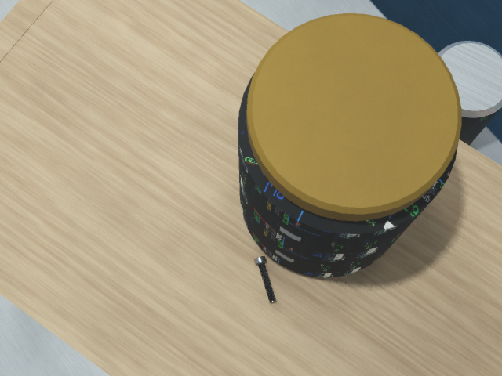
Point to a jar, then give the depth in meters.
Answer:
(343, 142), 0.293 meters

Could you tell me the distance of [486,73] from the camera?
62.1 centimetres

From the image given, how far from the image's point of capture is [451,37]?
137.6 cm

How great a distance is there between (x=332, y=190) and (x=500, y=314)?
0.552ft

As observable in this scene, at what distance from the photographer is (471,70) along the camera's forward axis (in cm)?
62.2

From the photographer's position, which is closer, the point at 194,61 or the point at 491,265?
the point at 491,265

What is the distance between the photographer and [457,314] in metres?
0.407

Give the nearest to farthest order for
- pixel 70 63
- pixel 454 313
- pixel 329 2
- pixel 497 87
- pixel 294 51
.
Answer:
pixel 294 51, pixel 454 313, pixel 70 63, pixel 497 87, pixel 329 2

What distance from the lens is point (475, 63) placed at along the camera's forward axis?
623 mm

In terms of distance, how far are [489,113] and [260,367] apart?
31.9 cm

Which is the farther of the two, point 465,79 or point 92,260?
point 465,79

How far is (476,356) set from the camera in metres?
0.401

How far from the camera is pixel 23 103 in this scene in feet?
1.434

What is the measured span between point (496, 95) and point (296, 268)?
29.9cm

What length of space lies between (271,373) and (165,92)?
164 millimetres

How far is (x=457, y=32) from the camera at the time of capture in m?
1.348

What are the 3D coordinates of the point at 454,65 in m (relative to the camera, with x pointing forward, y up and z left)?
(0.623, 0.097, -0.161)

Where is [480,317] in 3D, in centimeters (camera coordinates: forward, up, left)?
(40.7, -6.7, -11.9)
